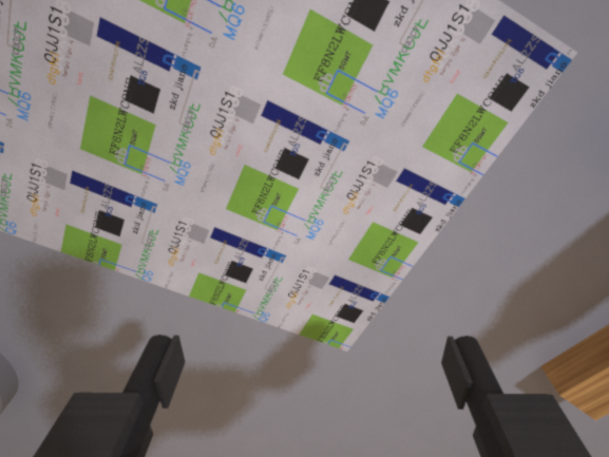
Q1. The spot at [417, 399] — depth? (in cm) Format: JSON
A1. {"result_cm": 28.6}

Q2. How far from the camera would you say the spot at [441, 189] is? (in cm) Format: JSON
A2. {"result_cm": 19.8}

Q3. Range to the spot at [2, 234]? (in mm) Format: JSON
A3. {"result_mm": 216}

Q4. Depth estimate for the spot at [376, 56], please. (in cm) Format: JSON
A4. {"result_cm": 16.6}

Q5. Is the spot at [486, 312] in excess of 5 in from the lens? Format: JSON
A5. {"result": true}

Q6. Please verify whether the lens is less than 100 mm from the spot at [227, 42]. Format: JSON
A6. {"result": false}

